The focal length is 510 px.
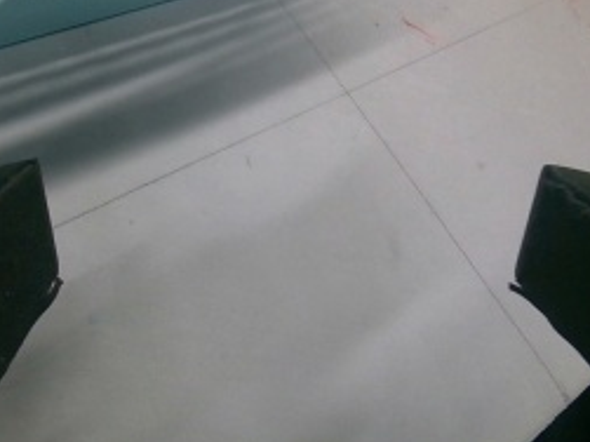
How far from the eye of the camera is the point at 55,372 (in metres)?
0.11

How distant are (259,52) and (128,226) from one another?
0.07 meters

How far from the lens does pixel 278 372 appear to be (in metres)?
0.12

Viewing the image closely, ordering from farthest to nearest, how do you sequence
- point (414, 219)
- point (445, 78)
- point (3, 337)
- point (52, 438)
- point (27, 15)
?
point (445, 78) → point (414, 219) → point (27, 15) → point (52, 438) → point (3, 337)

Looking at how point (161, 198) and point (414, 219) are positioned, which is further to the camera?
point (414, 219)

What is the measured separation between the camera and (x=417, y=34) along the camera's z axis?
0.18m

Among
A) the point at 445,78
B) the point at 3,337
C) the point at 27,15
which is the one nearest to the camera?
the point at 3,337

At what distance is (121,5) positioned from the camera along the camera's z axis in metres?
0.14

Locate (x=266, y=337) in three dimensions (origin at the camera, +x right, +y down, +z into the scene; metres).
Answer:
(-0.007, 0.029, 0.126)

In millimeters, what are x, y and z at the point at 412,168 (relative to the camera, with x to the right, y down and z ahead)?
(35, -16, 159)

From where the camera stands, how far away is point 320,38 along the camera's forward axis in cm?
16.7

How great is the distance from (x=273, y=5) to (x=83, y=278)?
4.19 inches

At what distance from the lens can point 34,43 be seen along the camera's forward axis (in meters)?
0.14

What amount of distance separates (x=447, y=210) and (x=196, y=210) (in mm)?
75

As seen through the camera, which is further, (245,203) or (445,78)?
(445,78)

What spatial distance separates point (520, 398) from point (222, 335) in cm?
8.2

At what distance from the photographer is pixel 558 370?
14.7 centimetres

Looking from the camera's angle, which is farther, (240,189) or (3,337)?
(240,189)

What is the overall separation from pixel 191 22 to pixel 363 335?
0.345 feet

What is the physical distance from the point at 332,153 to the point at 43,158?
8.0 centimetres

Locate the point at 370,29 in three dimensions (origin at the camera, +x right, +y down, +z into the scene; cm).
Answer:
(2.5, -6.5, 17.6)

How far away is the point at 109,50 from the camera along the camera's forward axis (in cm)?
14.3

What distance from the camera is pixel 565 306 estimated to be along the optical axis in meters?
0.08
